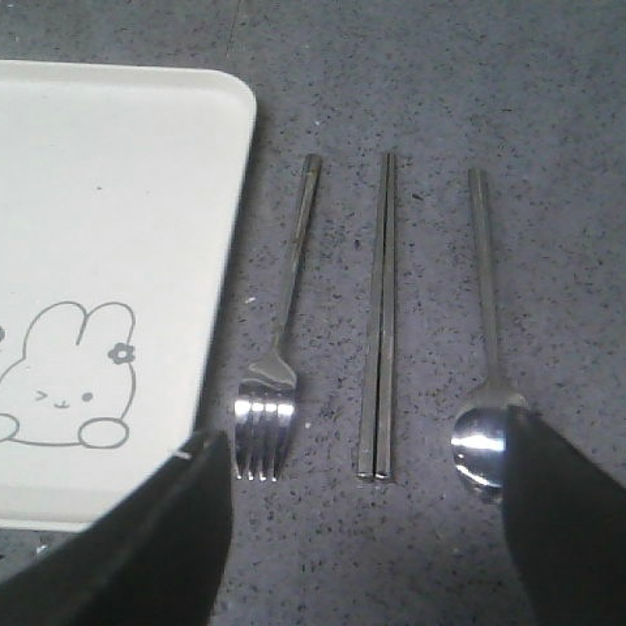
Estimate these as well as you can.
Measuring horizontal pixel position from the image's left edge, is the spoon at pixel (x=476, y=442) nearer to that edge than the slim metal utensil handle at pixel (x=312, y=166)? No
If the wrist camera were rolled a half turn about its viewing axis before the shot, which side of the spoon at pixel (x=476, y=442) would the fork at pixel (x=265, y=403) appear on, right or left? Right
